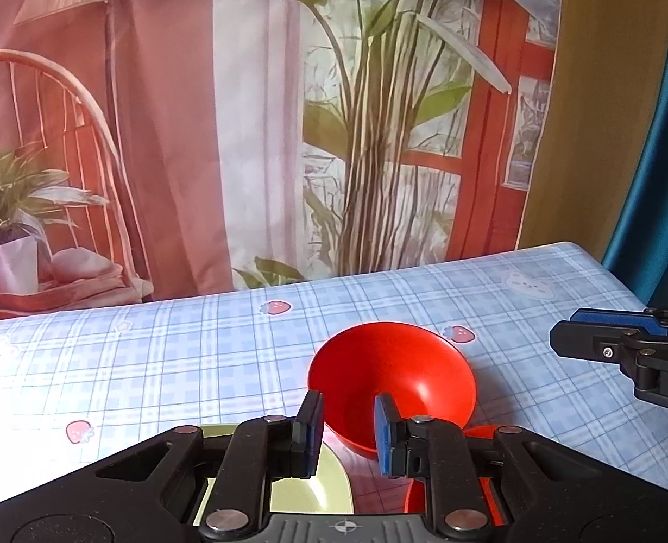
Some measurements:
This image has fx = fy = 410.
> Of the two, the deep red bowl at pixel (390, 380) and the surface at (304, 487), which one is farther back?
The deep red bowl at pixel (390, 380).
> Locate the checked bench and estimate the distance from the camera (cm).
(164, 366), 31.8 centimetres
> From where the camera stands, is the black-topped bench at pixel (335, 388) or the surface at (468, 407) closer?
Not in view.
